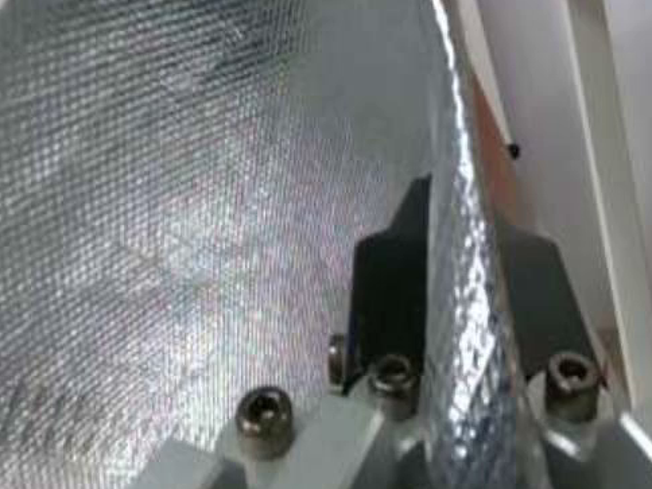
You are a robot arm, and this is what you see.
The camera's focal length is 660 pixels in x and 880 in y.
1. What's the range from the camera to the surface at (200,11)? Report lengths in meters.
about 0.172 meters
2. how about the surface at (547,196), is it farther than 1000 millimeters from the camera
yes
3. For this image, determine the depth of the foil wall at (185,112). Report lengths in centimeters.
about 18.2 centimeters
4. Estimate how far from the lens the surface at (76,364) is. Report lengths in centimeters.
about 18.8 centimeters
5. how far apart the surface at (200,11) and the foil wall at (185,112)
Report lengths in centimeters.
about 2.1 centimeters
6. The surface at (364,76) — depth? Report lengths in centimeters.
about 17.0 centimeters
